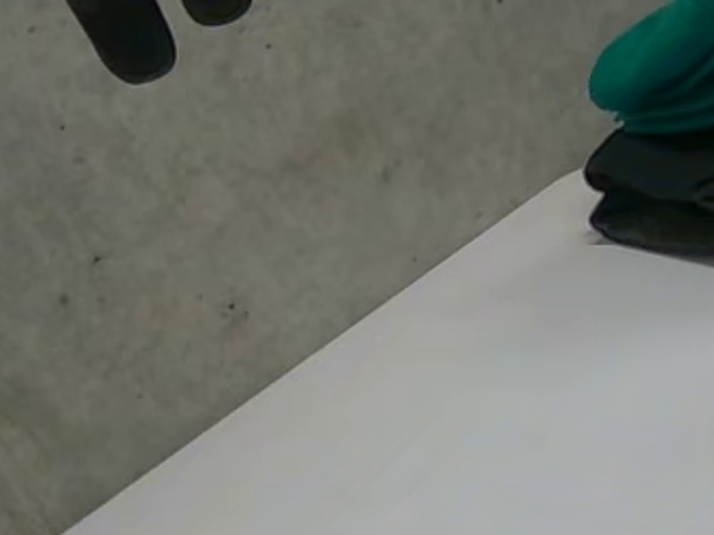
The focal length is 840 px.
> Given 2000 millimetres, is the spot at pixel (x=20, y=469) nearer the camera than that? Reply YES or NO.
YES
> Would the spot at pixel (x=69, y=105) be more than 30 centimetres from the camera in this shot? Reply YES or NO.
YES
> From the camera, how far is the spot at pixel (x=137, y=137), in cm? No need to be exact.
70 centimetres
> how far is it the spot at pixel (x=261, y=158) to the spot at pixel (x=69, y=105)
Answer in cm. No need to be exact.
16 centimetres
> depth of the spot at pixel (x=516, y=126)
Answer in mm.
913 millimetres
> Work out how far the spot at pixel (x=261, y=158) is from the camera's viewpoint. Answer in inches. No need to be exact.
30 inches
